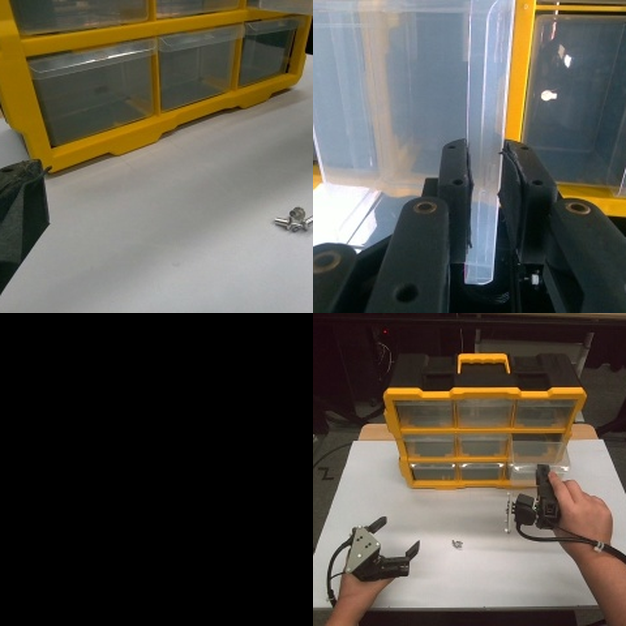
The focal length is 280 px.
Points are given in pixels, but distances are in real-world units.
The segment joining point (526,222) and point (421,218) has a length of 1.2 inches.
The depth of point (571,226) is 2.6 inches.
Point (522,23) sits 6.5 inches from the camera.
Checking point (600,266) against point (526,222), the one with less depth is point (600,266).
